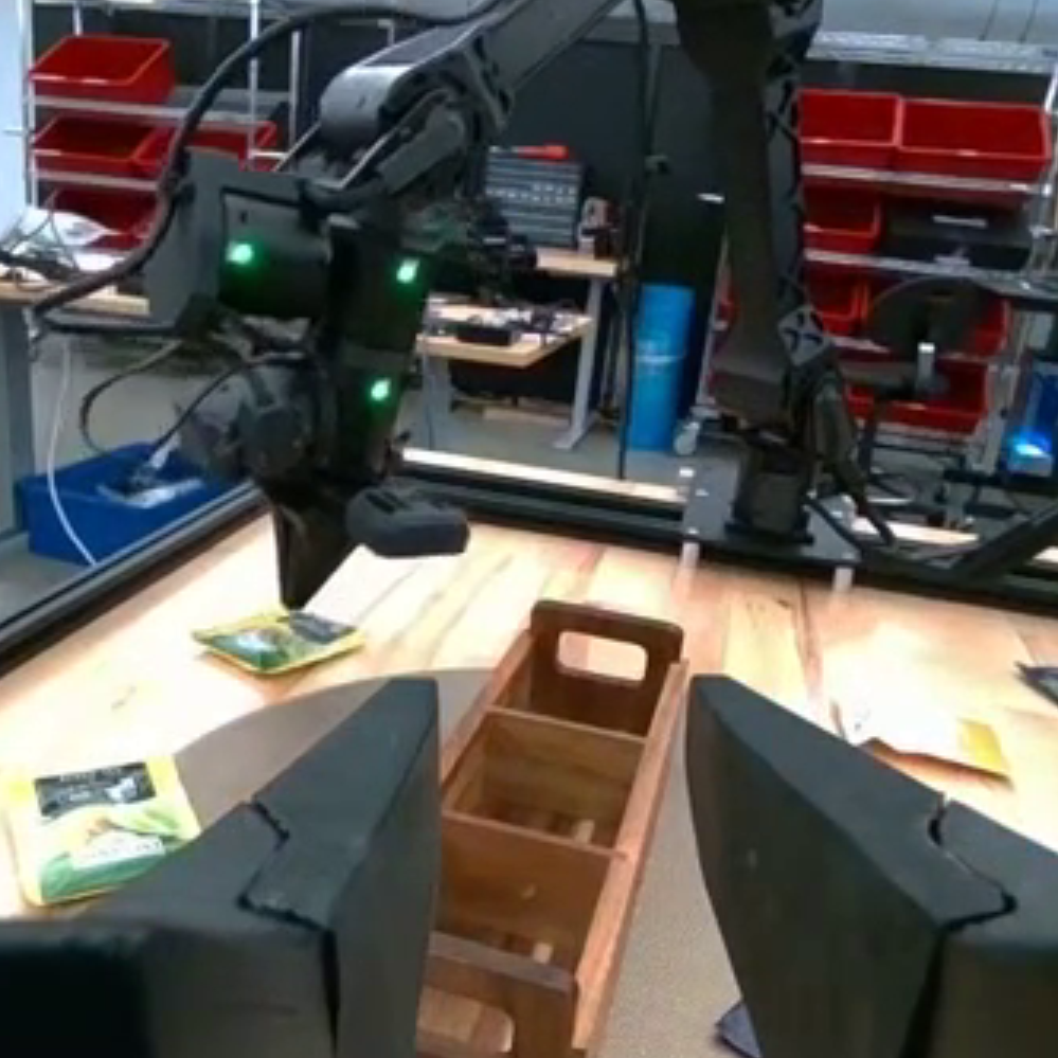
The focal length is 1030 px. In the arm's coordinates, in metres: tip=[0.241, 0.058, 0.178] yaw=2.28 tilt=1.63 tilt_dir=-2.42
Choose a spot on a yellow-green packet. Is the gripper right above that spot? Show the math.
Yellow-green packet: pixel (96, 821)
Spot straight below the gripper: below the image
Gap right in the image ≈ -0.139 m
Gap up in the image ≈ 0.242 m
Image right, in the arm's axes = (cos(yaw), sin(yaw)) = (cos(2.28), sin(2.28)) = (-0.651, 0.759)
Image up, in the arm's axes = (-sin(yaw), cos(yaw)) = (-0.759, -0.651)
Move = gap right · image right + gap up · image up = -0.139 · (-0.651, 0.759) + 0.242 · (-0.759, -0.651) = (-0.093, -0.263) m
Goal = tip + move = (0.241, 0.058) + (-0.093, -0.263) = (0.148, -0.205) m
Length of the move = √((-0.093)² + (-0.263)²) = 0.279 m
Lined up (within 0.02 m)? 0.279 ≥ 0.02, so no
